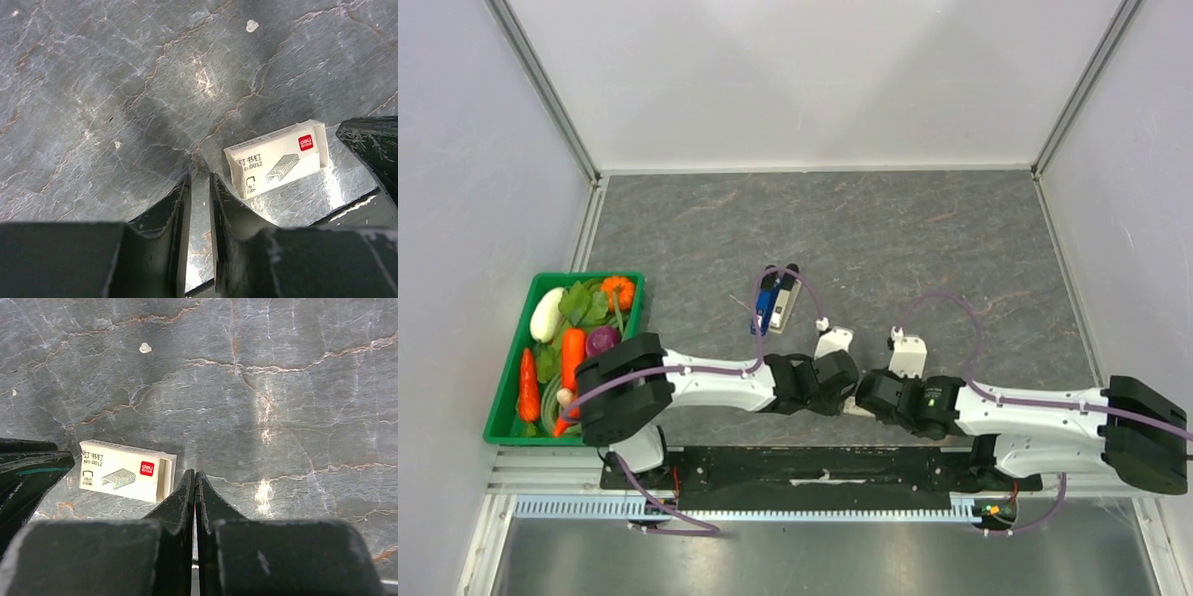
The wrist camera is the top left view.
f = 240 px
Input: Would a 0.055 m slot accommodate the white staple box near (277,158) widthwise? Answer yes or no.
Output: yes
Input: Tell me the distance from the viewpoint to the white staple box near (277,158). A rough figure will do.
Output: about 14 cm
